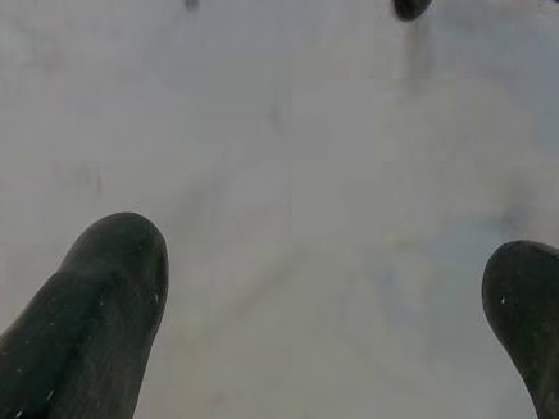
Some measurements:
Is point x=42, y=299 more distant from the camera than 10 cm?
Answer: No
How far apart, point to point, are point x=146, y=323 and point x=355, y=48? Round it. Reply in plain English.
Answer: I get 28 cm.
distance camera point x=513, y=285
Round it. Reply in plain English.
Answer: I'd estimate 9 cm.
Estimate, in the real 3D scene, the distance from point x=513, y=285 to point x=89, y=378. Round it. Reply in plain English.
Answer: They're about 7 cm apart.
